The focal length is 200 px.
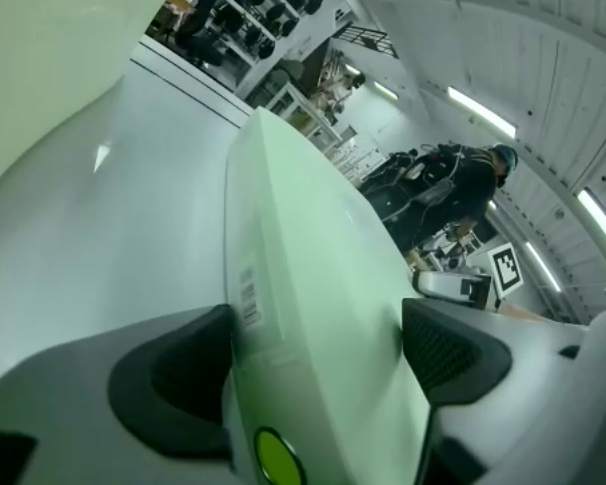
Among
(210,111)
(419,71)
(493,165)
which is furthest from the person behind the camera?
(419,71)

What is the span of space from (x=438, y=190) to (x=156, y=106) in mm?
1178

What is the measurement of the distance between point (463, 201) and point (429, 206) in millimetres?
209

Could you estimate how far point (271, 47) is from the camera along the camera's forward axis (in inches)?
70.41

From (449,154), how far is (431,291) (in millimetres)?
1119

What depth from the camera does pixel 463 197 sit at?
35.64 inches

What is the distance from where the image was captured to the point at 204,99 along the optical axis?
224mm

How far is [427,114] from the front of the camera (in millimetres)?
3827

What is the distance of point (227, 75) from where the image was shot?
7.236ft

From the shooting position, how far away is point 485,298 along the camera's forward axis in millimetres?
189

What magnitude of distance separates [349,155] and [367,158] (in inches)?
1.66

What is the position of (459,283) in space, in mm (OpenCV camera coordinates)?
(177, 54, 195)

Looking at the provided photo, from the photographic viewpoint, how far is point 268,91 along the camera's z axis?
2.63 meters

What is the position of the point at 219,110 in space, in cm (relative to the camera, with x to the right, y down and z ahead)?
(-12.4, -18.5, 24.1)

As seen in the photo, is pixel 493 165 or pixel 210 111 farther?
pixel 493 165

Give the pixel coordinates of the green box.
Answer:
[314, 258]

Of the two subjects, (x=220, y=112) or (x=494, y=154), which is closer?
(x=220, y=112)

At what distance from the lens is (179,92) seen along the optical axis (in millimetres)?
189
